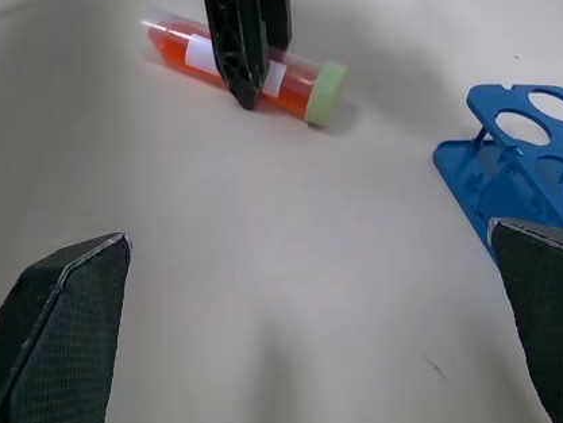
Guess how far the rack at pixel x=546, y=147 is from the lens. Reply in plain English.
It's roughly 255 mm from the lens.
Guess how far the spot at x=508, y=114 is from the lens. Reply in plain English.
It's roughly 294 mm from the lens.
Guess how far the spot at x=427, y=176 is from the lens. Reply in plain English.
It's roughly 286 mm from the lens.
